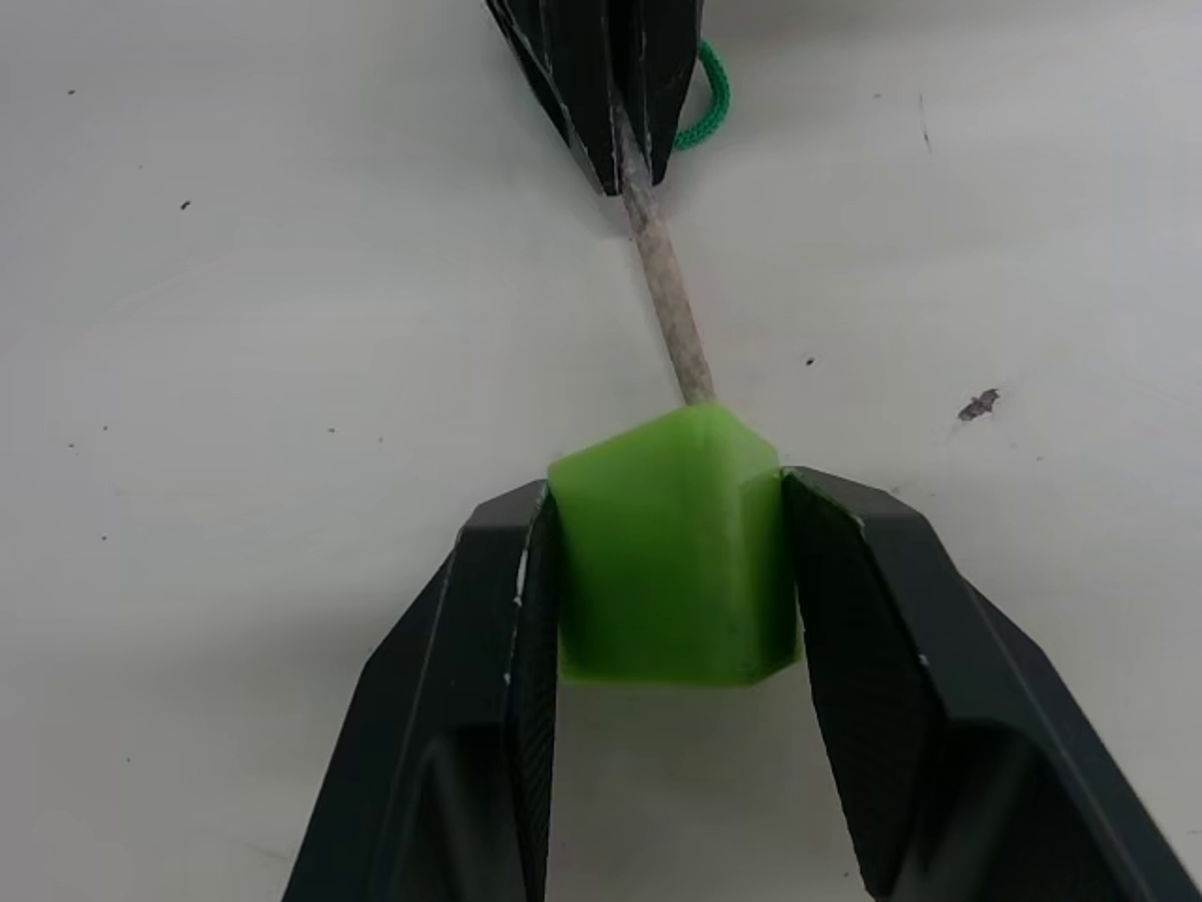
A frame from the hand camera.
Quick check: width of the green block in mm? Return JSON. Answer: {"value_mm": 27}
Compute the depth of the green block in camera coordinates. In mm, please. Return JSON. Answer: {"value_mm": 83}
